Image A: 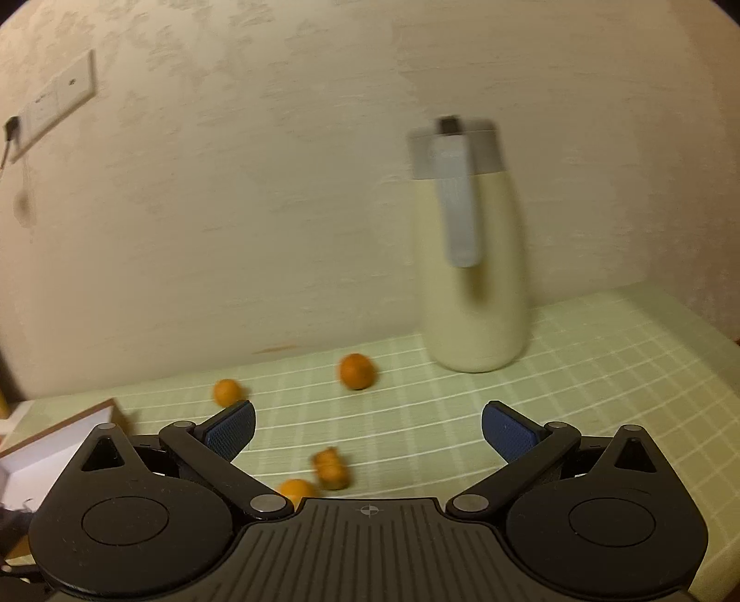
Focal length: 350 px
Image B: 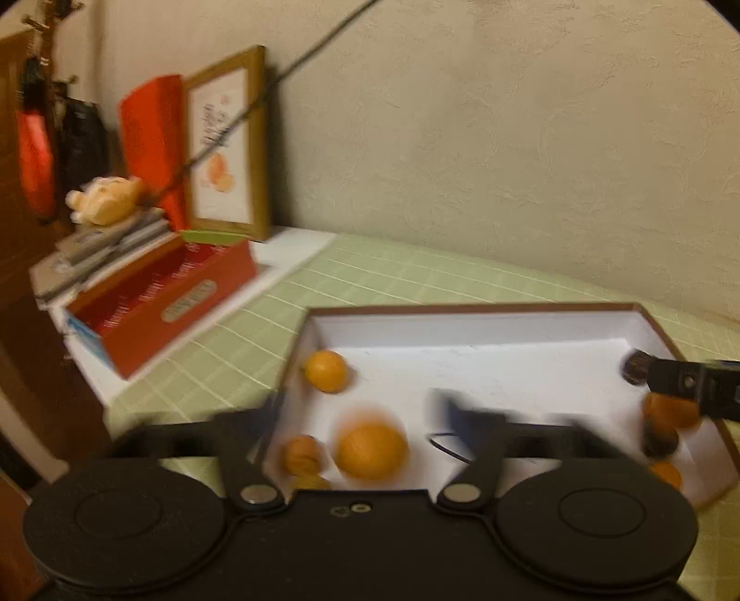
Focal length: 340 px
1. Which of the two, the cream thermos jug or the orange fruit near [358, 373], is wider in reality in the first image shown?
cream thermos jug
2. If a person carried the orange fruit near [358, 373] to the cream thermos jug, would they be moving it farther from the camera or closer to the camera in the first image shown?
closer
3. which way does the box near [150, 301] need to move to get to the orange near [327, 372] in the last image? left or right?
right
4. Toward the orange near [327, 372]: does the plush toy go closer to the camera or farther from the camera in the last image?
closer
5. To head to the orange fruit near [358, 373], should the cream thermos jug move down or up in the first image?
down
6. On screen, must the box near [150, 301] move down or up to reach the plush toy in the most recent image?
up
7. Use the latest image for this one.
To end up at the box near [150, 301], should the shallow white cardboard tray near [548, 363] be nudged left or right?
left
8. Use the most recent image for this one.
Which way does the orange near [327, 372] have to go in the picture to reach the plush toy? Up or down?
up
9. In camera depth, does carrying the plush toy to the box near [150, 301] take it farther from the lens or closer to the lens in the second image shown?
closer
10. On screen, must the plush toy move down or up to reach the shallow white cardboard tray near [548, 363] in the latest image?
down
